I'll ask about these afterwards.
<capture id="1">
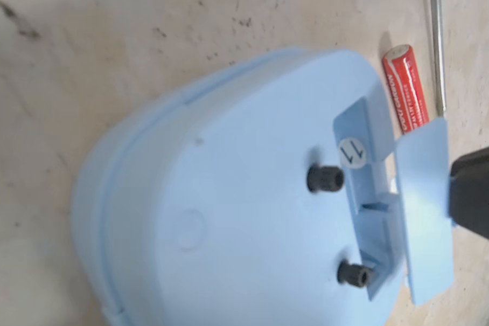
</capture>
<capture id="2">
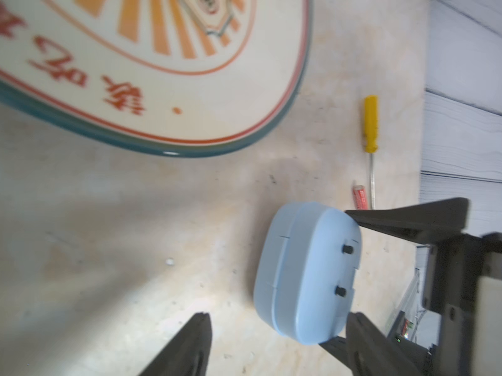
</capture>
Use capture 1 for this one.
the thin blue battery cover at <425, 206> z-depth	9 centimeters.
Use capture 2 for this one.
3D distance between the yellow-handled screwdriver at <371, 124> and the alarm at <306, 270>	22 centimeters.
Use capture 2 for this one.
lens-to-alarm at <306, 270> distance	13 centimeters.
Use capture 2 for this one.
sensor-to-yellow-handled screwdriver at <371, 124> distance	27 centimeters.
